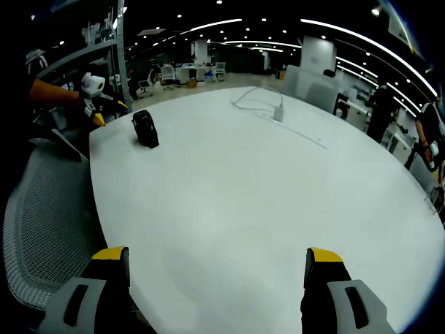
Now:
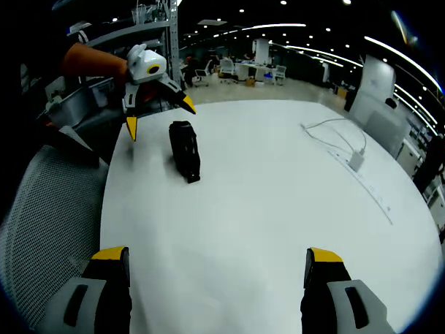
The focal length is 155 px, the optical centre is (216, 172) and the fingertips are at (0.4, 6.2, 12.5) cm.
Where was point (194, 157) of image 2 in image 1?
[153, 132]
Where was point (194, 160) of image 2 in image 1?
[153, 134]
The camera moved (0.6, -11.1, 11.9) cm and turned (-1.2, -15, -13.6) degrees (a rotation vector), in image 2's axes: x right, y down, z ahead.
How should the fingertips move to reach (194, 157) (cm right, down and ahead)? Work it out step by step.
Match in image 1: (153, 132)
Lens distortion: too large to triangulate
Depth by eye ≈ 27.0 cm
Right of the camera = (x - centre x) * depth / focal length = (194 - 216) * 27.0 / 155 = -3.8 cm
Down from the camera = (y - centre y) * depth / focal length = (157 - 172) * 27.0 / 155 = -2.6 cm
Offset = (right, down, depth) - fingertips = (-3.8, -2.6, 27.0) - (0.4, 6.2, 12.5) = (-4.2, -8.8, 14.5) cm
Would the fingertips close on that exact spot? no
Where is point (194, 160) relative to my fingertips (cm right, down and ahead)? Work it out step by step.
Match in image 1: (153, 134)
Lens distortion: too large to triangulate
Depth by eye ≈ 26.9 cm
Right of the camera ≈ -4.0 cm
Down from the camera ≈ -2.0 cm
Offset = (right, down, depth) - fingertips = (-4.0, -2.0, 26.9) - (0.4, 6.2, 12.5) = (-4.4, -8.2, 14.4) cm
Would the fingertips close on that exact spot? no
